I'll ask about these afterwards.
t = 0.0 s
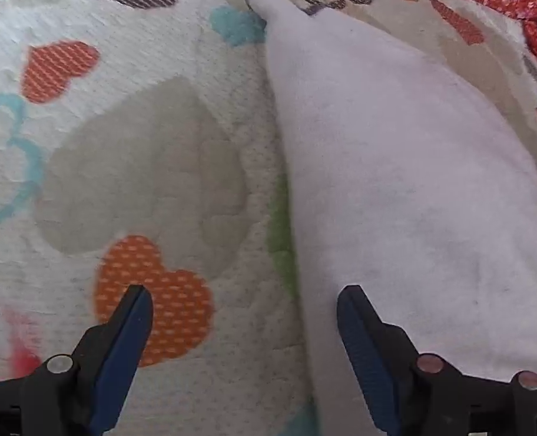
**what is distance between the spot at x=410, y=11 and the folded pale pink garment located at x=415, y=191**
320 millimeters

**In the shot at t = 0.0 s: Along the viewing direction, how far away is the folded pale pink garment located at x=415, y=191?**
146 millimeters

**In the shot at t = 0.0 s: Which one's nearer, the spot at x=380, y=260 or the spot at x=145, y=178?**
The spot at x=380, y=260

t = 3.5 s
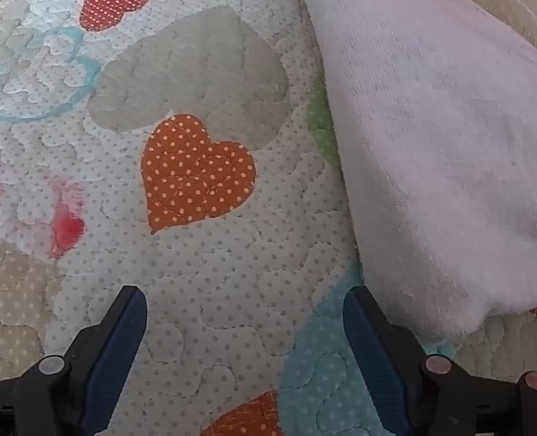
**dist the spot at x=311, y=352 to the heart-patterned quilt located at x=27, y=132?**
178 millimeters

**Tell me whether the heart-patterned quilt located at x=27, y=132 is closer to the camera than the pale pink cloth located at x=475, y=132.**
No

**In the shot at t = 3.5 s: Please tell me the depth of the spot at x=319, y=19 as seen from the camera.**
167 millimeters

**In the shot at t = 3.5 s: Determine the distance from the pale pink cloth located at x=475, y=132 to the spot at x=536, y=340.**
113 millimeters

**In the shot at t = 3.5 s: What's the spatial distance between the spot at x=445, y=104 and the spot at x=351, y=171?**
52 millimeters

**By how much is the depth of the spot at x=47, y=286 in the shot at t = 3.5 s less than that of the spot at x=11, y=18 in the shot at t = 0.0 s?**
75 millimeters

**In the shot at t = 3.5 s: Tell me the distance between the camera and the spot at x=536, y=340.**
143 millimeters

